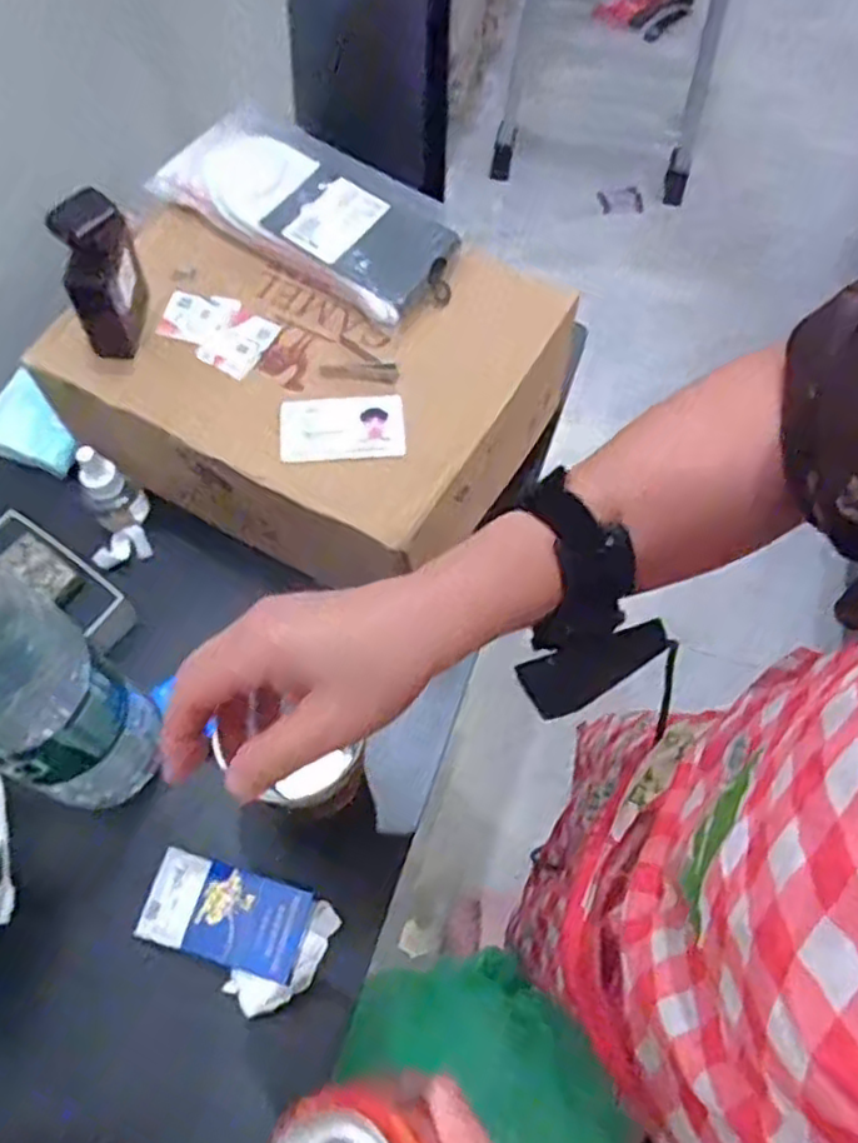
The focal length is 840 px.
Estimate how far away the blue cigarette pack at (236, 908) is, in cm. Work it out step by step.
Edge pixels: (148, 893), (302, 945)
Real size: about 10.1 cm
Size in pixels = sqrt((302 - 148)^2 + (945 - 893)^2) = 163 px
Depth = focal length * real size / size in pixels = 840 * 10.1 / 163 = 52.0 cm
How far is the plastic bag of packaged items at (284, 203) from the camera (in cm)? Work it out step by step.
Edge pixels: (184, 147), (436, 289)
Real size: about 20.5 cm
Size in pixels = sqrt((436 - 184)^2 + (289 - 147)^2) = 289 px
Depth = focal length * real size / size in pixels = 840 * 20.5 / 289 = 59.6 cm
